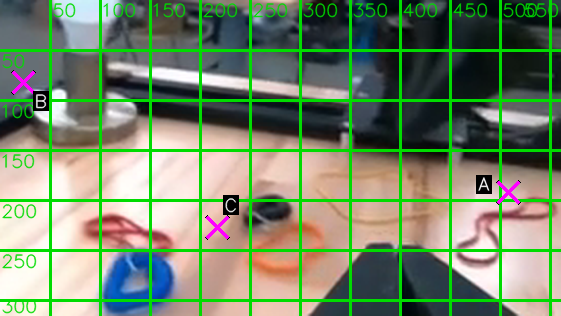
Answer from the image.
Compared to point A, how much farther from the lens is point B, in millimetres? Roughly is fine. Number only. 2711
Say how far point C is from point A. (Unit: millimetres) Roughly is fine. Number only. 264
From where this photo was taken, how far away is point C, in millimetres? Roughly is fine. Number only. 495
